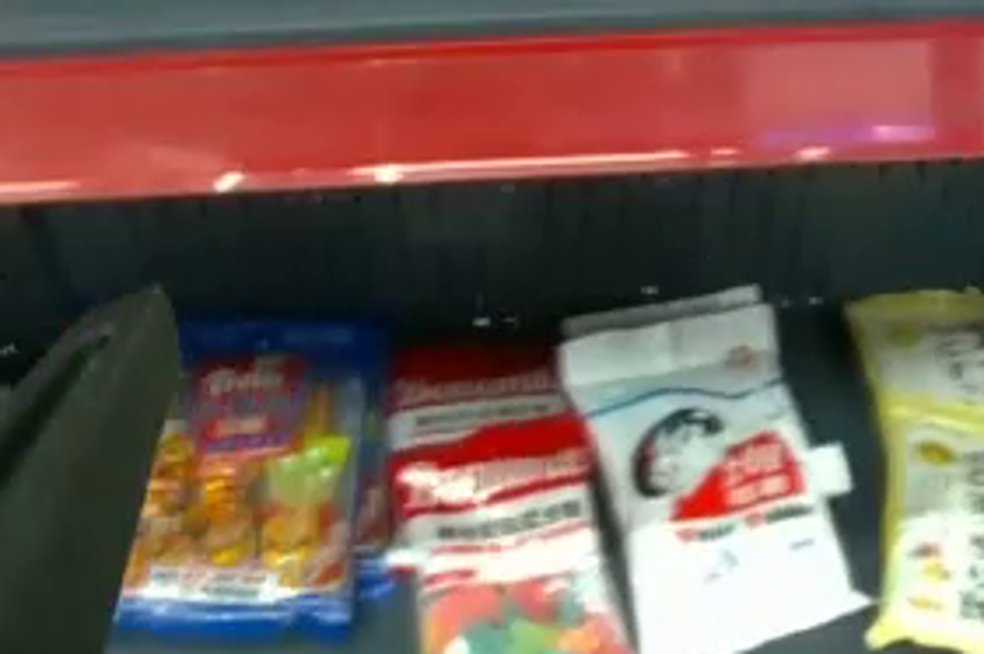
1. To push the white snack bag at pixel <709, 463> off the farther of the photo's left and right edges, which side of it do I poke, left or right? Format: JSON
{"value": "right"}
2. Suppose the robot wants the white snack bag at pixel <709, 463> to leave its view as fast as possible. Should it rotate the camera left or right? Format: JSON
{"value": "left"}
